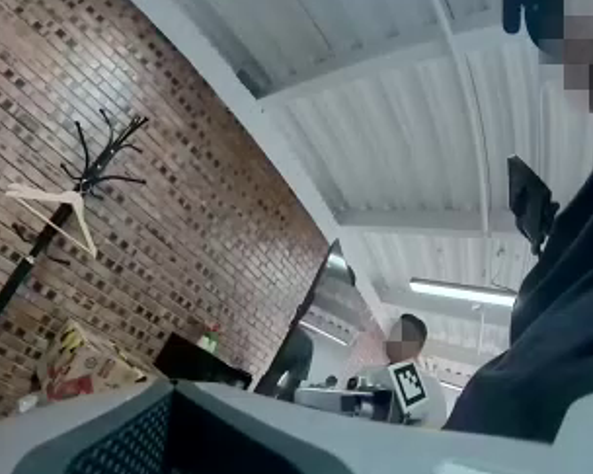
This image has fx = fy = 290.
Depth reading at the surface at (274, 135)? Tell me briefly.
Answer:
7.6 ft from the camera.
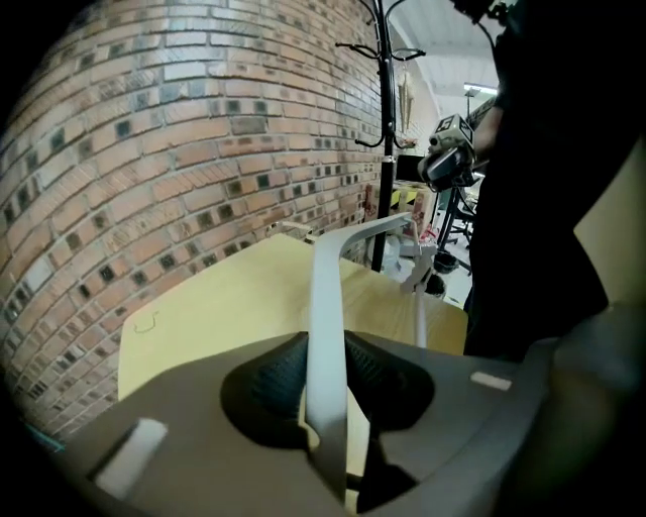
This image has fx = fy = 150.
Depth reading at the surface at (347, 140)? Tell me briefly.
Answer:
2.2 ft from the camera.
